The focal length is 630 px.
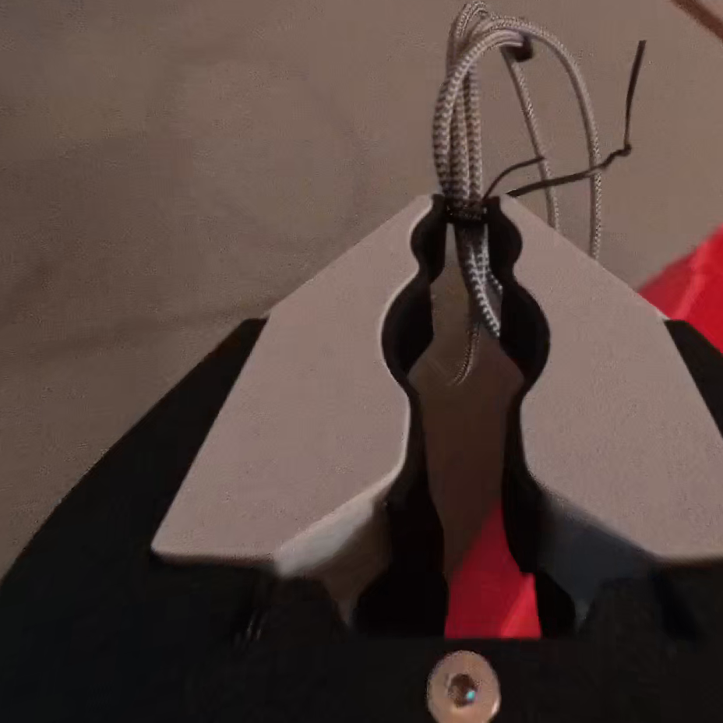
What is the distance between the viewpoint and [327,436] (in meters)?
0.08

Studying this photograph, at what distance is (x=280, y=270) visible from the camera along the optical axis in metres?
0.34

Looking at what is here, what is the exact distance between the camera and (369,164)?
13.98 inches

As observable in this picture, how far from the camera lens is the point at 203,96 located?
0.34 m

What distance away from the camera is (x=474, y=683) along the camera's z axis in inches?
2.23

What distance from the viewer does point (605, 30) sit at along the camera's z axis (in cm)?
40.5

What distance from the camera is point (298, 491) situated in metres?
0.08

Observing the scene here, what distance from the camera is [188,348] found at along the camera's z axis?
32.4 cm

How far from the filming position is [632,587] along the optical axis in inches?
2.42
